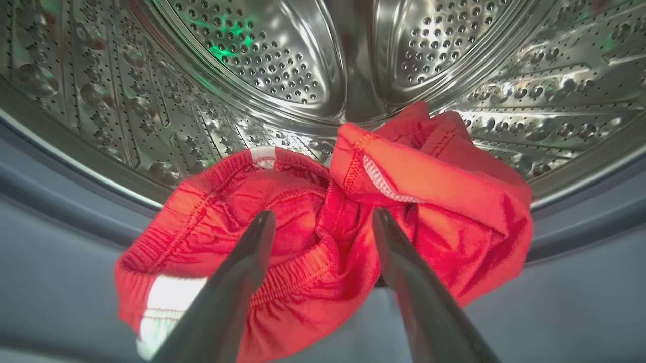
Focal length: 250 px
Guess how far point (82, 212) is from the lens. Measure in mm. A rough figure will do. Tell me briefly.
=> 127 millimeters from the camera.
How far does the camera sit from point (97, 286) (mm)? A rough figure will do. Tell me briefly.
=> 116 millimeters or so.
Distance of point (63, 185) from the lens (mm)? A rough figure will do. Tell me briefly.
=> Close to 126 millimeters.
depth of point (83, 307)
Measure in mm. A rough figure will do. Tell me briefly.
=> Roughly 107 millimeters.
